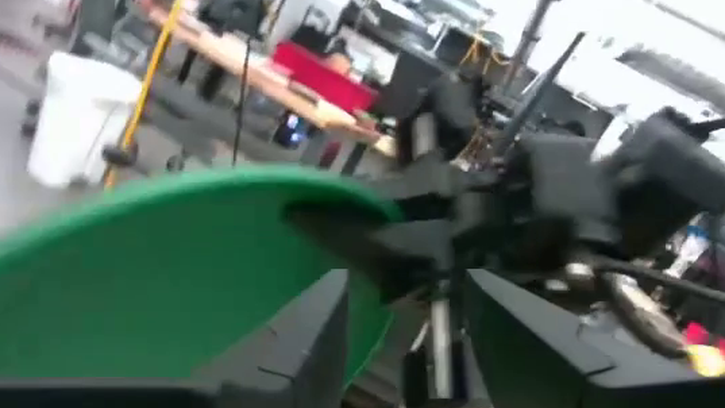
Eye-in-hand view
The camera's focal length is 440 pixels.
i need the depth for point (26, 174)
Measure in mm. Point (26, 174) sits about 2338 mm away.
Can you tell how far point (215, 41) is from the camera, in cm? Close to 270.0 cm.
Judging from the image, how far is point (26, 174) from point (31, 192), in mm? About 176 mm apart.
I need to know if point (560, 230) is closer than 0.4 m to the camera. Yes.
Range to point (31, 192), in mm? It's roughly 2235 mm from the lens.
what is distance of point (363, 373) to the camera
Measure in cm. Its depth is about 54.5 cm.
